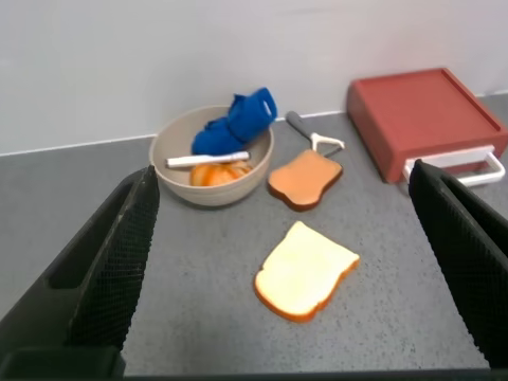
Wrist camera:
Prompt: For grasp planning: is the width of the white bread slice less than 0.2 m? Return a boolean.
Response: true

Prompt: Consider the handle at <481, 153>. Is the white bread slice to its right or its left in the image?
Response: left

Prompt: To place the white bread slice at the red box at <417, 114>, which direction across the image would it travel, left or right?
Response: right

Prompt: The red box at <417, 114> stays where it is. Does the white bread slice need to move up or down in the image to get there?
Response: up

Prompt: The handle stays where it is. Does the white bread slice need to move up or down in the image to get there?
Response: up

